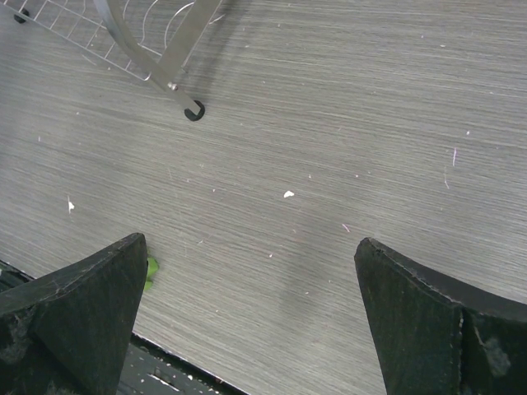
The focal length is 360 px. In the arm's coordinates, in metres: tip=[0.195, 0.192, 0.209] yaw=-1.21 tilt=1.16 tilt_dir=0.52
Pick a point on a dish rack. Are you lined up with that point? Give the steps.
Dish rack: at (185, 18)
Going straight down, the gripper lands at: (325, 273)
Offset right in the picture ≈ -0.111 m
Offset up in the picture ≈ 0.244 m
Picture right, in the arm's axes = (cos(yaw), sin(yaw)) = (cos(-1.21), sin(-1.21)) = (0.353, -0.936)
Picture up, in the arm's axes = (-sin(yaw), cos(yaw)) = (0.936, 0.353)
Move = offset right * picture right + offset up * picture up = -0.111 * (0.353, -0.936) + 0.244 * (0.936, 0.353) = (0.189, 0.190) m
New position = tip + move = (0.195, 0.192) + (0.189, 0.190) = (0.384, 0.382) m
Length of the move = sqrt(0.189^2 + 0.190^2) = 0.268 m
Lined up (within 0.02 m)? 0.268 >= 0.02, so no
